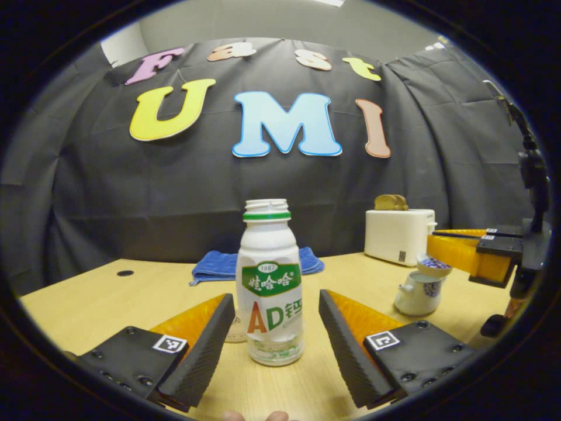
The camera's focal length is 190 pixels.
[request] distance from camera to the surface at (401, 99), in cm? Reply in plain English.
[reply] Its depth is about 65.7 centimetres.
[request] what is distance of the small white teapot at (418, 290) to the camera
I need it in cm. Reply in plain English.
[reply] 19.2 centimetres, roughly.
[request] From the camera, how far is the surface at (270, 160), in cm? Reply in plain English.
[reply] 59.3 centimetres.
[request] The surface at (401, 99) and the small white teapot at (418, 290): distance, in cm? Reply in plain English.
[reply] approx 101.8 centimetres
